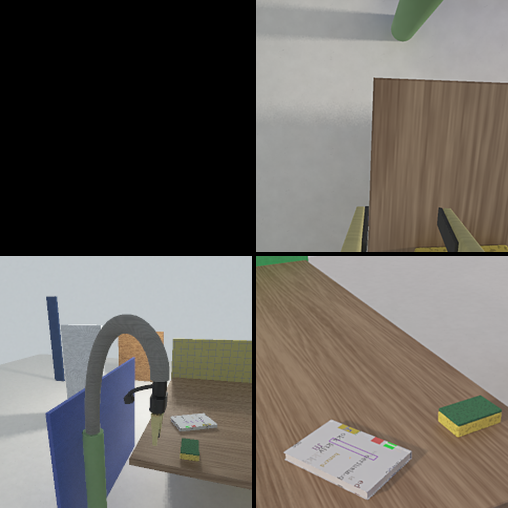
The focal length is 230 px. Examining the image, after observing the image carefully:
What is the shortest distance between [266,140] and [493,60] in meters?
0.936

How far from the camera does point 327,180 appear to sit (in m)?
0.949

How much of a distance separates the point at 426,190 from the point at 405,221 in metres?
0.040

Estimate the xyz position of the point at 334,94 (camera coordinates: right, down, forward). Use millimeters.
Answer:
(-182, -121, 885)

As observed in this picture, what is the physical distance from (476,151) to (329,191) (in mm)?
836

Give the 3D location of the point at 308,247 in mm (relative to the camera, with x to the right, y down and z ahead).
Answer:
(-325, 532, 1003)

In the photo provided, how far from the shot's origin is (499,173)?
0.230m

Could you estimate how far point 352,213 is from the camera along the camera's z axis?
98.1cm

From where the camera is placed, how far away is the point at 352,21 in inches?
33.01

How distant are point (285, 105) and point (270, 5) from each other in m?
0.359

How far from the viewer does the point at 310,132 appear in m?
0.909

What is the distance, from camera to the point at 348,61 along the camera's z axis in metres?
0.864

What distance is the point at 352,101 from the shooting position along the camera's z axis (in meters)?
0.892

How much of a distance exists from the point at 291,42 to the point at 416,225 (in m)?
0.822

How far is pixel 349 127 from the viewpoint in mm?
911

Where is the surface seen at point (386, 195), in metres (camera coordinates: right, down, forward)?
(0.005, 0.070, 0.230)

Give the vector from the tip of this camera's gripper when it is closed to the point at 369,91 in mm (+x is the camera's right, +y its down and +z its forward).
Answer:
(-61, -193, 734)

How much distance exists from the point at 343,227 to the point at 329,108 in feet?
1.699

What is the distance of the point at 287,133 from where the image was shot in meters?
0.906
